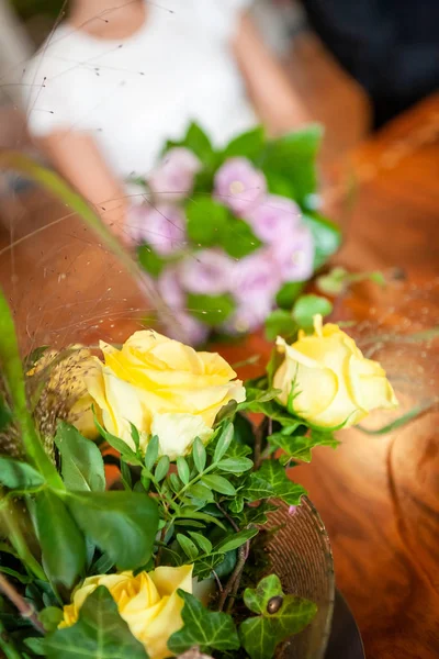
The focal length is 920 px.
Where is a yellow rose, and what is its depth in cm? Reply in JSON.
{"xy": [161, 391], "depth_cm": 46.9}
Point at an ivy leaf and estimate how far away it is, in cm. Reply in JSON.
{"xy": [96, 633], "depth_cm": 43.1}
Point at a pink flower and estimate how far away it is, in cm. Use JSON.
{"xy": [294, 254], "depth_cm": 78.8}
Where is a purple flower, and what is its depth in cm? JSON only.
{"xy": [273, 218], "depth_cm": 77.3}
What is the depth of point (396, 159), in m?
0.987
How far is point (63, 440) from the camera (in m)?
0.472
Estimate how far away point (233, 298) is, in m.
0.812
